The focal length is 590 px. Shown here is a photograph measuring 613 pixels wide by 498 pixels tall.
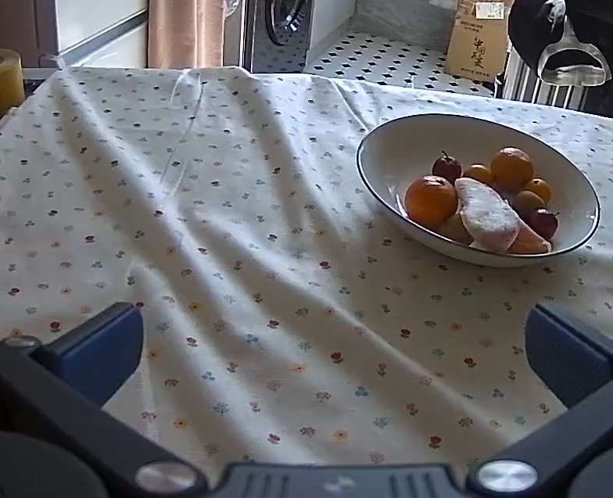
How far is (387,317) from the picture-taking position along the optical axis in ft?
1.25

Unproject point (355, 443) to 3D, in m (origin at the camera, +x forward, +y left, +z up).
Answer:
(0.304, -0.025, -0.107)

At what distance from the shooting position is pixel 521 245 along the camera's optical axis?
418 millimetres

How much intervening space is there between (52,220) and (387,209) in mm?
251

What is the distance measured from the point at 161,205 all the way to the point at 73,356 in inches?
13.05

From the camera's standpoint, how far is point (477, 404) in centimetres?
32.7

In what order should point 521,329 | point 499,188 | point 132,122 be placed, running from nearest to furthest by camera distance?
point 521,329 < point 499,188 < point 132,122

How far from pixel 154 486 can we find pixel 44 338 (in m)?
0.30

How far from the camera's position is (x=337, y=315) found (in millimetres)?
365

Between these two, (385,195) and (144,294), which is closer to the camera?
(144,294)

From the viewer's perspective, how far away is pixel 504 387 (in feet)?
1.12

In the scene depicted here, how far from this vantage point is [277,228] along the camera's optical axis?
43.9 centimetres

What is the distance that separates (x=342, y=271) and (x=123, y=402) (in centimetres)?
17.7

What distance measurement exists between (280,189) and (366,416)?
0.718 feet

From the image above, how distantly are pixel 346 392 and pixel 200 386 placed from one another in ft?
0.27

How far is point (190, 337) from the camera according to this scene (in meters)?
0.34

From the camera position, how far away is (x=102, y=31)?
111.5cm

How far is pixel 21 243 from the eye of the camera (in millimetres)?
389

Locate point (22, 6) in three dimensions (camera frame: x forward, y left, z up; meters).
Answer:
(0.946, 0.553, 0.443)

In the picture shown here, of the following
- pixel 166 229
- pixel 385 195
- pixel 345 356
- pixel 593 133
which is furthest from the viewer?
pixel 593 133

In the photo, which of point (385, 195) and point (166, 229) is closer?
point (166, 229)

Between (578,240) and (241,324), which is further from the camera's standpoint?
(578,240)

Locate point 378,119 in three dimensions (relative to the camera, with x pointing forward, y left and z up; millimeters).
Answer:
(595, -75, 135)
